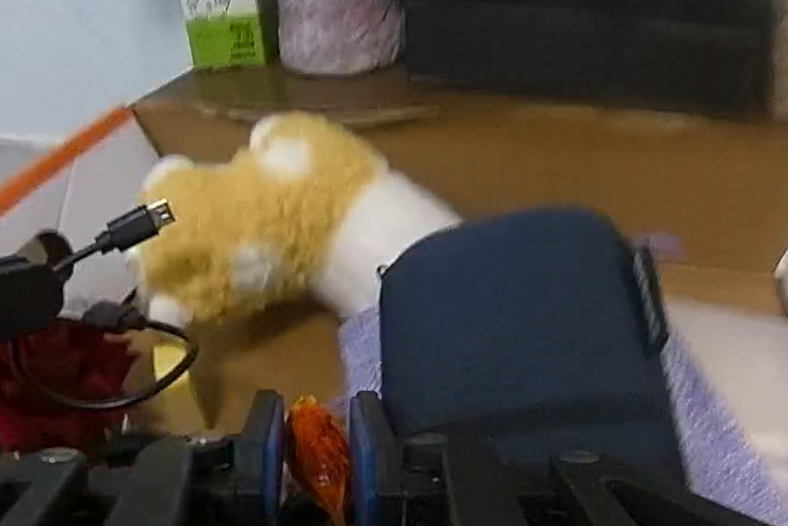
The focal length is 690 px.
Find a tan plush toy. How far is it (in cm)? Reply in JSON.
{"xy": [307, 209], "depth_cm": 23.8}
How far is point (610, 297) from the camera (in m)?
0.15
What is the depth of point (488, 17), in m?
0.46
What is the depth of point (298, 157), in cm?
24.7
